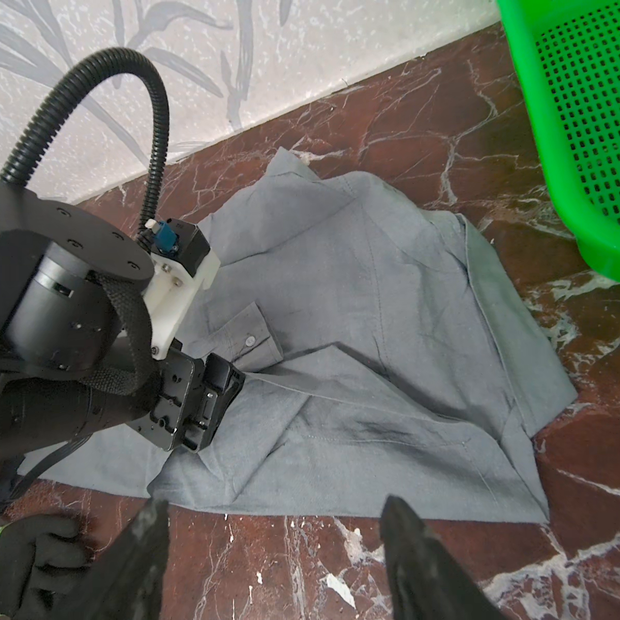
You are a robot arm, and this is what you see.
Q1. What advance is still needed to bring the fingertips level with the grey shirt at pixel (405,322)?
A1. Looks like 8.4 inches.

Q2. does the gripper need to shift right to line up with the grey shirt at pixel (405,322)
(Y/N)
A2. Y

